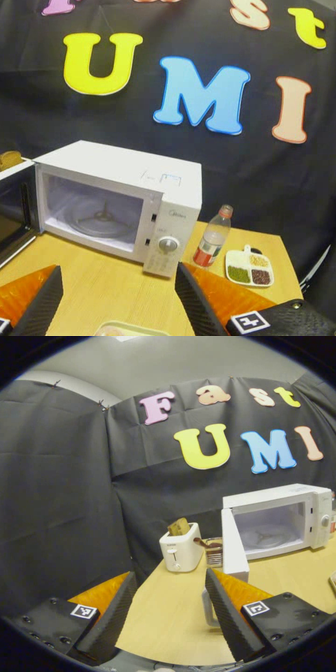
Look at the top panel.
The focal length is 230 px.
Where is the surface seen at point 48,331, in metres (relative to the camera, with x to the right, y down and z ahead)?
(-0.199, 0.353, 0.267)

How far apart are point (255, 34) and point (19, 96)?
106.5 cm

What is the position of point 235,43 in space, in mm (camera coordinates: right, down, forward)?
(312, -571, 766)

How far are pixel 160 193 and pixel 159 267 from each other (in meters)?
0.21

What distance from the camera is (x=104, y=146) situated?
0.76 m

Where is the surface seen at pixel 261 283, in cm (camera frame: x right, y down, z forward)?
(28.8, 35.6, 52.1)

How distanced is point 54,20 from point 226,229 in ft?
3.67

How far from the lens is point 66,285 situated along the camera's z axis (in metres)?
0.40

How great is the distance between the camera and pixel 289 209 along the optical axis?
2.907 ft

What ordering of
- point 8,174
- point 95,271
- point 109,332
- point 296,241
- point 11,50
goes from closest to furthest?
point 109,332, point 8,174, point 95,271, point 11,50, point 296,241

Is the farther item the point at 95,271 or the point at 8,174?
the point at 95,271

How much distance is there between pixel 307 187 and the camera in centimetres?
86.2

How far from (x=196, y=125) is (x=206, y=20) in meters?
0.53

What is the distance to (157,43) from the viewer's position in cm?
77.5

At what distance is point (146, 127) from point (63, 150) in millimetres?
352

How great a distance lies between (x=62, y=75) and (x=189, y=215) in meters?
0.80

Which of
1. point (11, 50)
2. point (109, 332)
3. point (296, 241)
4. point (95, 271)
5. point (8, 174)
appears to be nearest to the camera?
point (109, 332)

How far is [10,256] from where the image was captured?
400 mm

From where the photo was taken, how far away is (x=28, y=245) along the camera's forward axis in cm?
47.3

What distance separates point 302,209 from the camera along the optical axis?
2.887ft

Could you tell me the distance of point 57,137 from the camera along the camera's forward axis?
2.826ft

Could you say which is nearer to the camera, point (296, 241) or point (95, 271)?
point (95, 271)

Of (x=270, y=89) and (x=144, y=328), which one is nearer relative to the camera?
(x=144, y=328)
